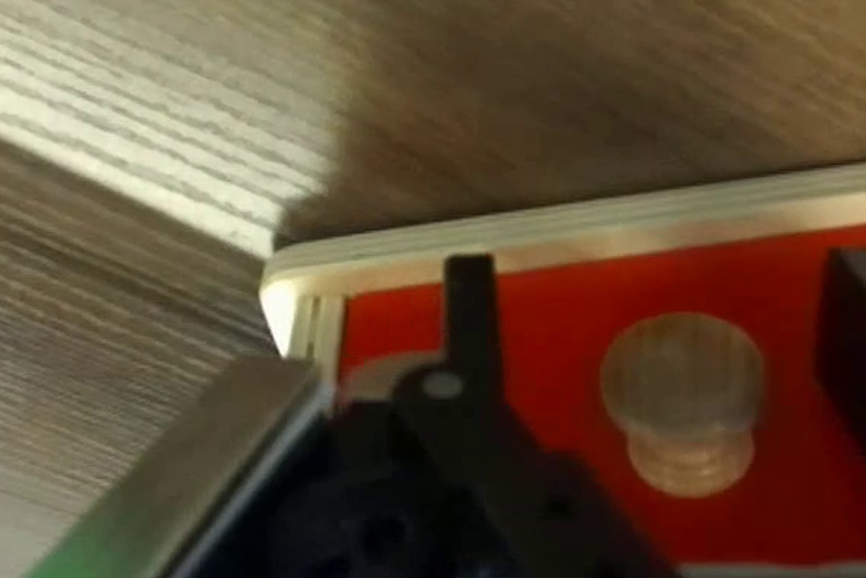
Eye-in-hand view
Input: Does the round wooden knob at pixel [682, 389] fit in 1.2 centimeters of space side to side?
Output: nope
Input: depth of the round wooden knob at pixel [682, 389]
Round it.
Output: approx. 18 centimeters
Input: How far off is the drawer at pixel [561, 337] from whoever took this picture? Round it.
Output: approx. 19 centimeters
